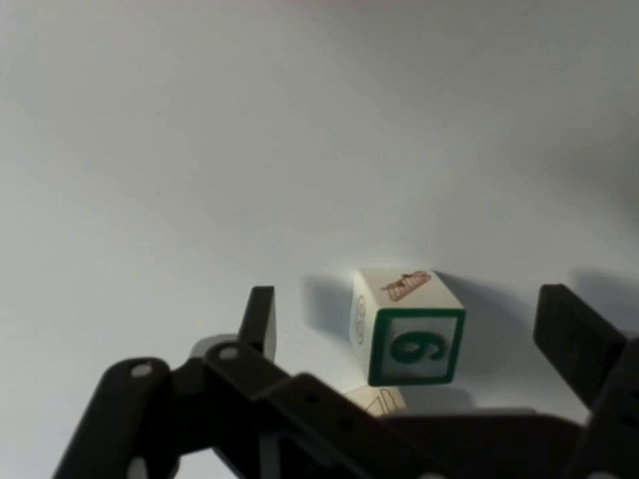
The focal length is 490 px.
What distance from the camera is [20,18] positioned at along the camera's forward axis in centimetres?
13.6

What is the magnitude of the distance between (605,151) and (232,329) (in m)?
0.15

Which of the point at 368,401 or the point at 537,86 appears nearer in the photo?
the point at 537,86

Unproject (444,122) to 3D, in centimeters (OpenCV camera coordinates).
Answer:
(4.2, -3.9, 16.3)

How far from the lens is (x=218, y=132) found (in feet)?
0.51

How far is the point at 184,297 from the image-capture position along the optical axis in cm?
17.3

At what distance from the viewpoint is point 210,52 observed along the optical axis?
0.15m

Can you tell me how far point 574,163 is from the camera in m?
0.17

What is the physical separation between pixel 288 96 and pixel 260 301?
2.54 inches

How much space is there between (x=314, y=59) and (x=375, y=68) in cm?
1.9

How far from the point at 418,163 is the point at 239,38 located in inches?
2.76

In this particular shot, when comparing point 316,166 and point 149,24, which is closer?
point 149,24

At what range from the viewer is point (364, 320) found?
0.565 feet

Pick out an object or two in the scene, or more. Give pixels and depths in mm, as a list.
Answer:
- green-framed cube [411,333]: 166 mm

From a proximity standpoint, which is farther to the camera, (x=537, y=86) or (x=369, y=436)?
(x=537, y=86)

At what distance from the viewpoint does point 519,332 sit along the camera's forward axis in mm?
198

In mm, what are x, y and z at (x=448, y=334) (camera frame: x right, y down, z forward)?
(45, 33, 168)

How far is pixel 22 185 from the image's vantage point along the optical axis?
152 mm
